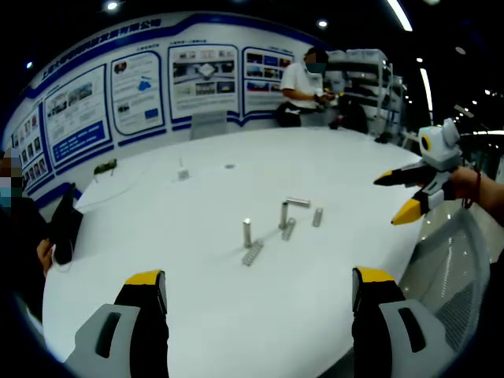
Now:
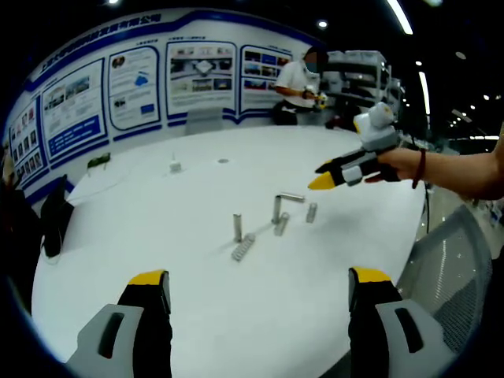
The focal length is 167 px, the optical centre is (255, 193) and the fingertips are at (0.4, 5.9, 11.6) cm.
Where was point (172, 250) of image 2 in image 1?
[182, 256]
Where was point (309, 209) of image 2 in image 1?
[315, 214]
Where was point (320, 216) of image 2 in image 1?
[325, 219]
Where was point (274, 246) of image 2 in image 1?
[282, 251]
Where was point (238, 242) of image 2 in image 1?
[247, 248]
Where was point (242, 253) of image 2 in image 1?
[252, 258]
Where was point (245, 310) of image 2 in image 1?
[254, 312]
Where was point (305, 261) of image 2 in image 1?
[312, 264]
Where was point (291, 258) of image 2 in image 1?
[298, 262]
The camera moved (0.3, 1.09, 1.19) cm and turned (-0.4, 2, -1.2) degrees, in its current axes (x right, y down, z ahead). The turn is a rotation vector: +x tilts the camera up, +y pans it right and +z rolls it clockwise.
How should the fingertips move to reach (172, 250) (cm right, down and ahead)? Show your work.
In image 1: (182, 256)
Lens distortion: too large to triangulate
Depth ≈ 24.6 cm
Right of the camera ≈ -14.2 cm
Down from the camera ≈ 9.6 cm
From the fingertips = (right, down, depth) - fingertips = (-14.2, 9.6, 24.6) - (0.4, 5.9, 11.6) = (-14.6, 3.7, 13.0) cm
Between the fingers? no
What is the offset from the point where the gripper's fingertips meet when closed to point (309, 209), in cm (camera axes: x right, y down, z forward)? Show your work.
In image 1: (315, 214)
Lens distortion: small
With the camera's turn undone = (315, 214) rotated by (0.4, -2, 1.2) degrees = (308, 214)
Disparity in y = 214 - 209 = 5 px, too small to triangulate
Depth ≈ 34.1 cm
Right of the camera ≈ 11.3 cm
Down from the camera ≈ 3.5 cm
From the fingertips = (right, down, depth) - fingertips = (11.3, 3.5, 34.1) - (0.4, 5.9, 11.6) = (10.9, -2.4, 22.5) cm
Between the fingers? no
